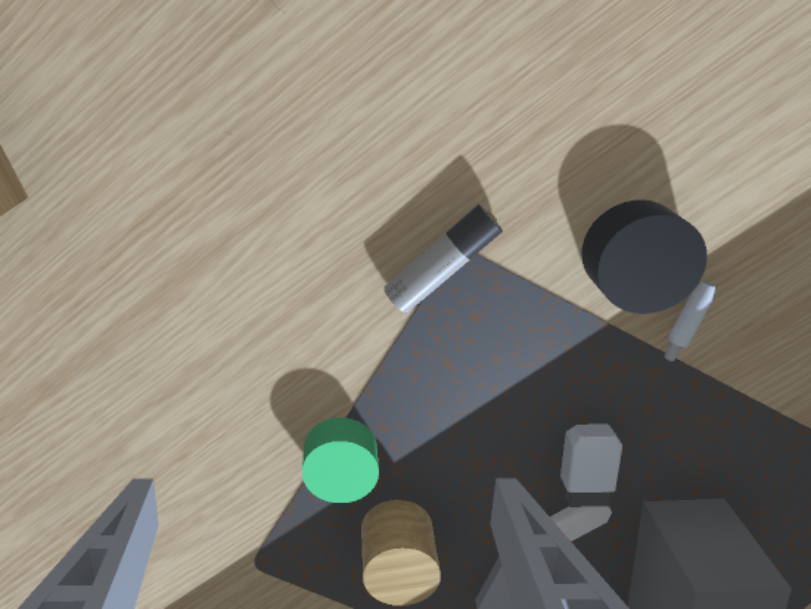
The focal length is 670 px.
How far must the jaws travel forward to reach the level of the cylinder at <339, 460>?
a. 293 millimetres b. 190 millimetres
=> b
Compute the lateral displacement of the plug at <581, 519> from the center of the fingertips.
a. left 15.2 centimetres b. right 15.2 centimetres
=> b
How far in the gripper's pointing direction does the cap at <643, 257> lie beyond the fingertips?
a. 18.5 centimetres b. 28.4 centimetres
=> a
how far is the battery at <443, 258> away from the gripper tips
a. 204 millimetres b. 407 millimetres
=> a
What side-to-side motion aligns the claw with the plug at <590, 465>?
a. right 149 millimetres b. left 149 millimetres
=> a
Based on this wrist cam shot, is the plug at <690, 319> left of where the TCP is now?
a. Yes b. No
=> b
